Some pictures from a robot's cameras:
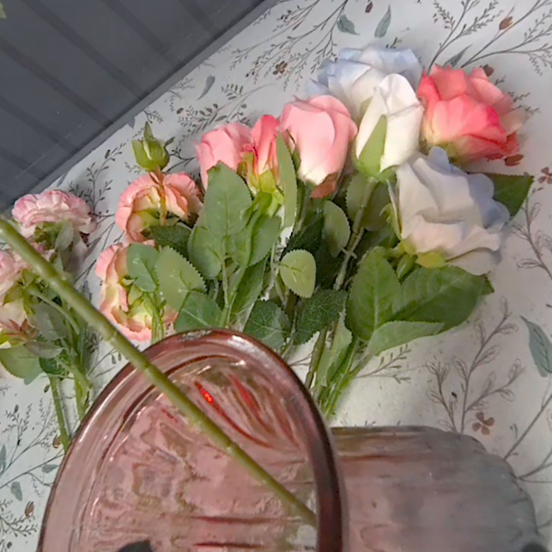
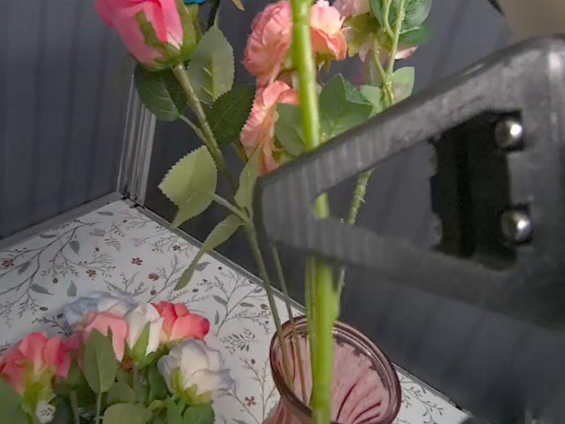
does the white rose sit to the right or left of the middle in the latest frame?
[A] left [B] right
[A]
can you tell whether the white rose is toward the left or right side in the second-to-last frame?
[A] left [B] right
[B]
